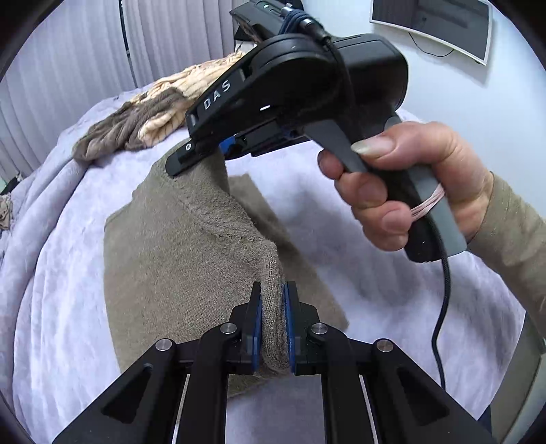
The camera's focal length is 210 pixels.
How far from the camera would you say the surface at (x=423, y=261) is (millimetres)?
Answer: 93mm
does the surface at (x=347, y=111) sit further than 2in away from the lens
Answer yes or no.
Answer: Yes
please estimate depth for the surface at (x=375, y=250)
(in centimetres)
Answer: 22.6cm
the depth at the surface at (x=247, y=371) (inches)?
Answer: 2.4in
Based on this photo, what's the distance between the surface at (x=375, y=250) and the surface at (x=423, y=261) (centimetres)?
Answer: 13.8cm
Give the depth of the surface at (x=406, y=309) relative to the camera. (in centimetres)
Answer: 17.9cm
